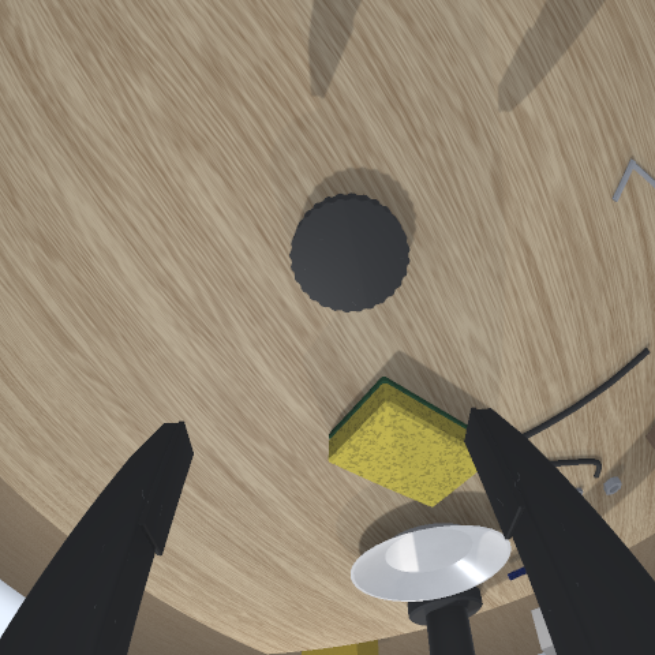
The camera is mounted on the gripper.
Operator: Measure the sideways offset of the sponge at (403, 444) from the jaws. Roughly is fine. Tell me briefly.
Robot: Looks like 5 cm to the right.
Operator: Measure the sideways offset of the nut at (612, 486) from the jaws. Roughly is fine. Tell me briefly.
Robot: Looks like 27 cm to the right.
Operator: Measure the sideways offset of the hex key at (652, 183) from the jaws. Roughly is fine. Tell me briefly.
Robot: Looks like 20 cm to the right.
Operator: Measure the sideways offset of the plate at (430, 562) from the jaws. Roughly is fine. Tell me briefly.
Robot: Looks like 11 cm to the right.
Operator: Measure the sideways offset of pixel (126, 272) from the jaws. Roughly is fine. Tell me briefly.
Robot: Looks like 11 cm to the left.
